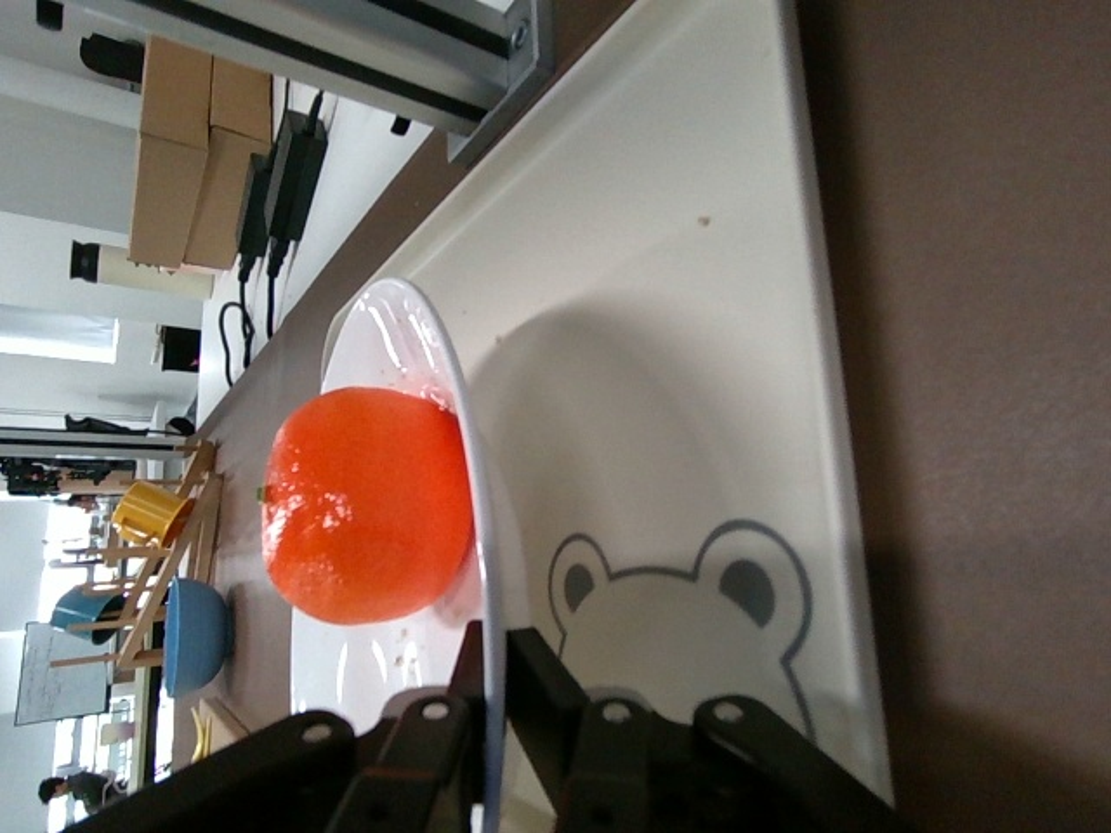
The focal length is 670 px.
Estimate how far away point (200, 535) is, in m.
0.88
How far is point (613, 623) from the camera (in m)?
0.20
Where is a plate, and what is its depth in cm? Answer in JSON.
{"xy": [391, 346], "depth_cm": 23.5}
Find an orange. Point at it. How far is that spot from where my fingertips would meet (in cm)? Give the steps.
Where the fingertips would meet: at (515, 663), depth ≈ 16.4 cm
Orange: at (368, 519), depth ≈ 19.1 cm
Forward = object depth - fingertip depth = 19.1 - 16.4 = 2.7 cm
Right of the fingertips ≈ -4.4 cm
Down from the fingertips ≈ -3.1 cm
Distance = √(forward² + right² + down²) = √(2.7² + (-4.4)² + (-3.1)²) = 6.0 cm
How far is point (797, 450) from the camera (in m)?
0.15
